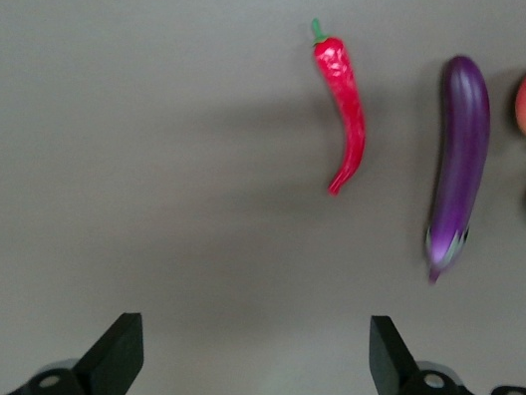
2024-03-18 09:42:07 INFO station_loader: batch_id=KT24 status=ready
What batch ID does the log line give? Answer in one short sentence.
The batch ID is KT24.
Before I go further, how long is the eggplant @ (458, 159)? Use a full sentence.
Based on the photo, the length of the eggplant @ (458, 159) is estimated at 216 mm.
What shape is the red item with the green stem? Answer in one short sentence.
It is long, thin and slightly curved, narrowing to a tip.
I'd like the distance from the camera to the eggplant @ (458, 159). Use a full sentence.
The camera is separated from the eggplant @ (458, 159) by 374 mm.
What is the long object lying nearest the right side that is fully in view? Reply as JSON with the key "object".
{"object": "eggplant"}
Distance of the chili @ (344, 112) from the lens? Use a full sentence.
The distance from the camera to the chili @ (344, 112) comes out to 376 mm.
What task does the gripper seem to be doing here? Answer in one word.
Picking
